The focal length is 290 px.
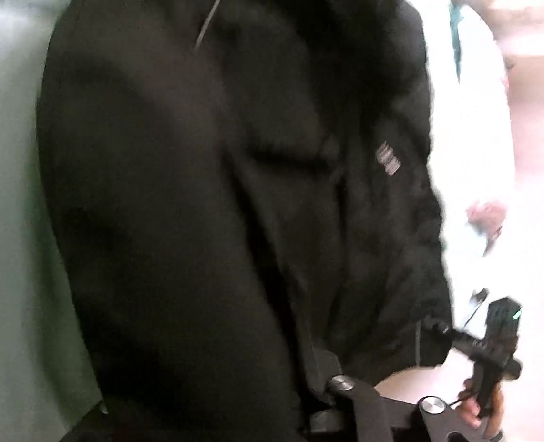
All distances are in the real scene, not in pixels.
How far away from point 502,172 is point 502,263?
1.260 ft

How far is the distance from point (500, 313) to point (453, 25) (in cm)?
103.5

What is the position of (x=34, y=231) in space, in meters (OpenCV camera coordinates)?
(-0.101, 0.002, 0.095)

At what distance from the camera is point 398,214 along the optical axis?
0.329 m

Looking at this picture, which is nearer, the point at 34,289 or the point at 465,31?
the point at 34,289

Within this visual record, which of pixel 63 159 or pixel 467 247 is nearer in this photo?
pixel 63 159

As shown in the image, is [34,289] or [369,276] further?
[369,276]

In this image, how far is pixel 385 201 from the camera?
30.4 centimetres

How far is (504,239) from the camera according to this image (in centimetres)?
90.0

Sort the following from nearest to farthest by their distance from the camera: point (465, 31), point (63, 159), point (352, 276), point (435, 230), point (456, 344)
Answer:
point (63, 159) → point (352, 276) → point (456, 344) → point (435, 230) → point (465, 31)

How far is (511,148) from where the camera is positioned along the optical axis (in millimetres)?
789

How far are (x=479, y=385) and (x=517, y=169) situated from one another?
1.020m

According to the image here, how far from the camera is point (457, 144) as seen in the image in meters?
0.703

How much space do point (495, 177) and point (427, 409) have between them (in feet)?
3.071

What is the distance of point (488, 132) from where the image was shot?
0.722m

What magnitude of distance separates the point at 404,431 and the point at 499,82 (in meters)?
1.207

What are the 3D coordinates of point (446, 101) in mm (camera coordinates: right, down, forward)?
(475, -341, 663)

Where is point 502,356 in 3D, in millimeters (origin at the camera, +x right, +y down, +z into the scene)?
(298, 166, 262)

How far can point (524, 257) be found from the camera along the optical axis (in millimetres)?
819

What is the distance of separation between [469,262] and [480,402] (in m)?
0.608

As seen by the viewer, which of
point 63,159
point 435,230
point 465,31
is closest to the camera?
point 63,159

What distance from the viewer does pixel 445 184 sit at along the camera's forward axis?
60.4cm

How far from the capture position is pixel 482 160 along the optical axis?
2.346 feet
